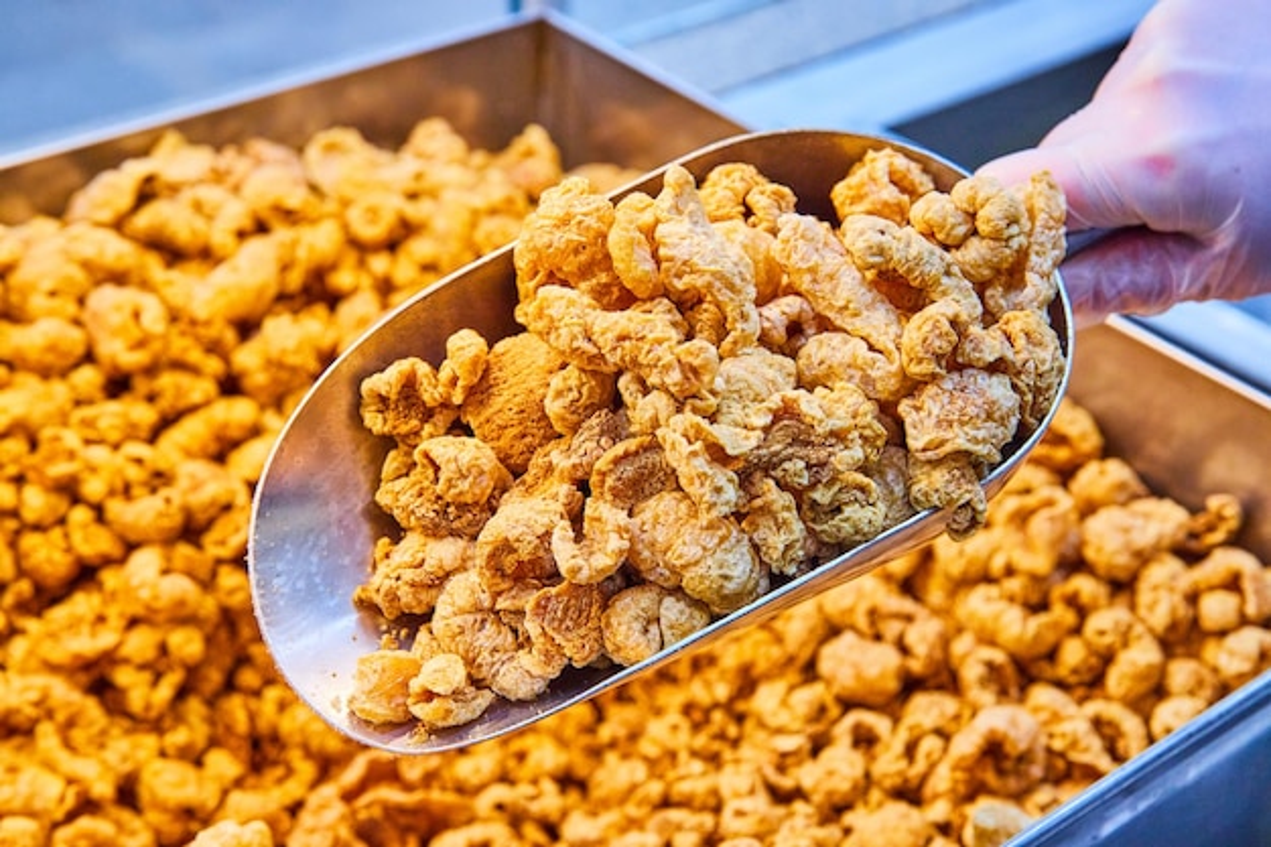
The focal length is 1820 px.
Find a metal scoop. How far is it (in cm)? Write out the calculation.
Location: (346, 472)
Endpoints: (260, 606), (961, 173)
Span in pixels = sqrt((961 - 260)^2 + (606 - 173)^2) = 824 px
True span: about 21.0 cm
Distance from the camera = focal length * true span / span in pixels = 1820 * 21.0 / 824 = 46.4 cm
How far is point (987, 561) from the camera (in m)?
0.57
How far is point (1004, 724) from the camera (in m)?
0.52
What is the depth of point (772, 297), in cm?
47.2
